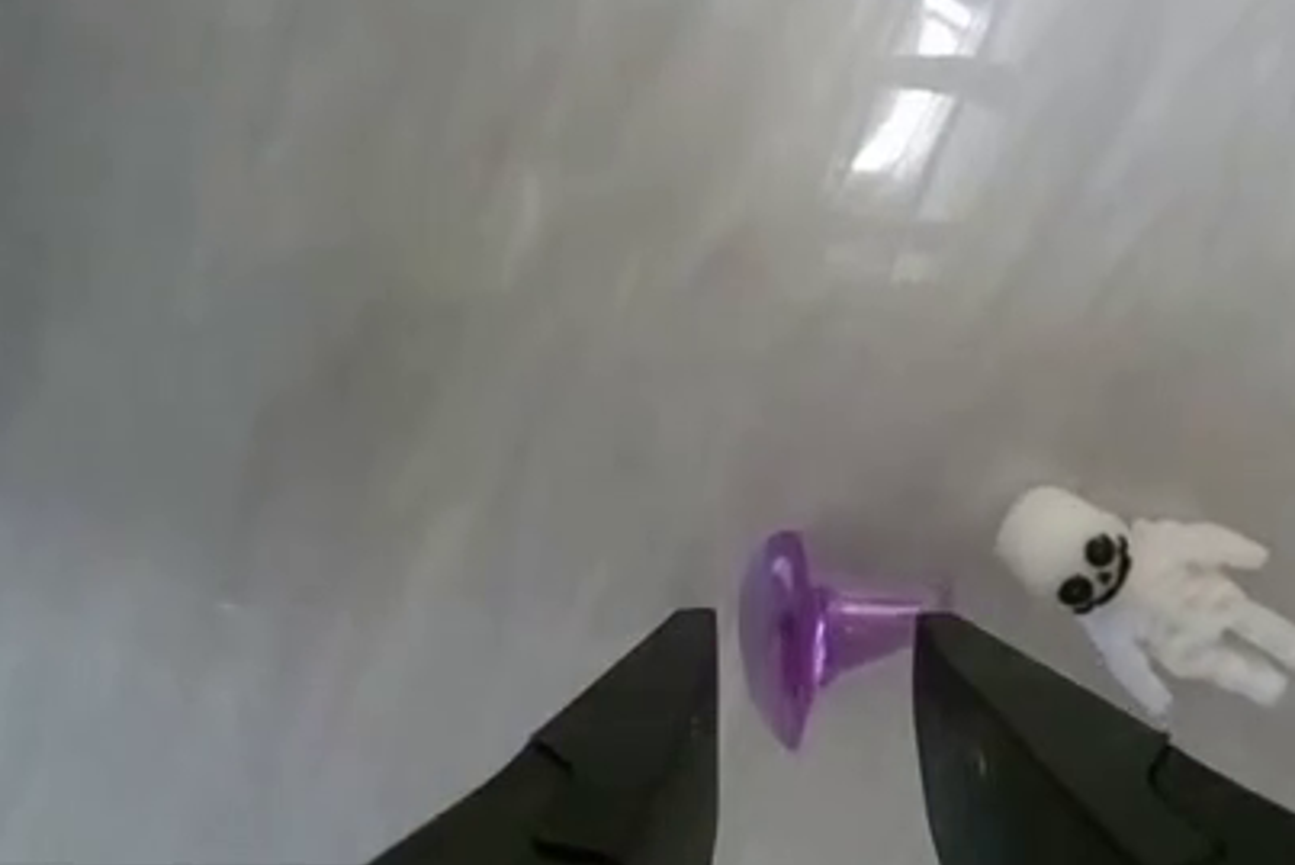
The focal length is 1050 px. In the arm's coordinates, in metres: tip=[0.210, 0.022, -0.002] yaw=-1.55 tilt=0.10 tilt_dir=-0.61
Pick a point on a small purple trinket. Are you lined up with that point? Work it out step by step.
Small purple trinket: pixel (821, 628)
Going straight down, the gripper lands at: (815, 641)
Gap right in the picture ≈ 0.001 m
Gap up in the picture ≈ 0.002 m
Picture right, in the arm's axes = (cos(yaw), sin(yaw)) = (cos(-1.55), sin(-1.55)) = (0.021, -1.000)
Picture up, in the arm's axes = (-sin(yaw), cos(yaw)) = (1.000, 0.021)
Move = gap right · picture right + gap up · picture up = 0.001 · (0.021, -1.000) + 0.002 · (1.000, 0.021) = (0.002, -0.001) m
Target = tip + move = (0.210, 0.022) + (0.002, -0.001) = (0.212, 0.021) m
Length of the move = √(0.002² + (-0.001)²) = 0.002 m
Lined up (within 0.02 m)? 0.002 < 0.02, so yes
